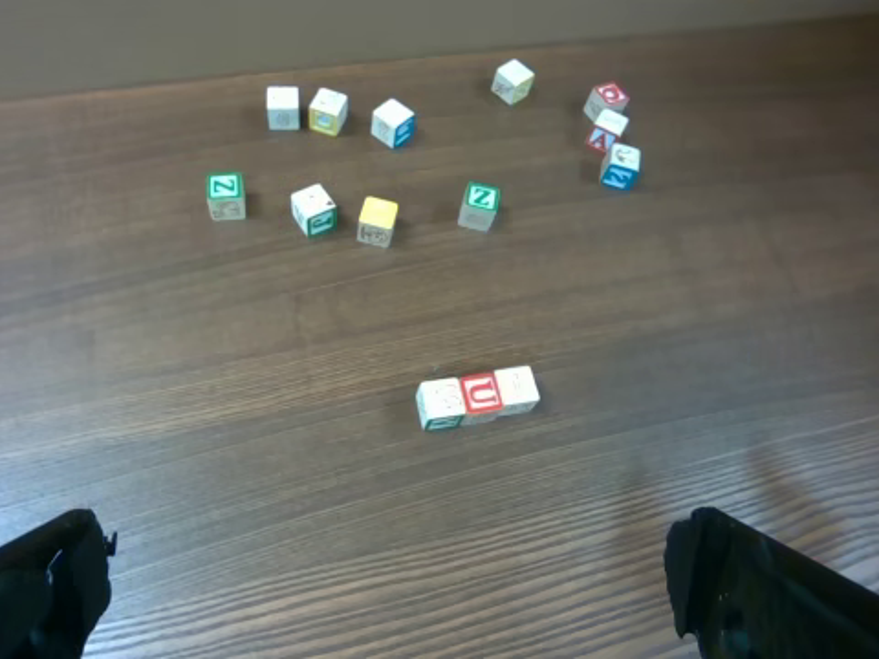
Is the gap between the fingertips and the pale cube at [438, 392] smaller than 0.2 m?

no

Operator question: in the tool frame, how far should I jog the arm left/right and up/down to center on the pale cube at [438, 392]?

0.033 m right / 0.170 m down

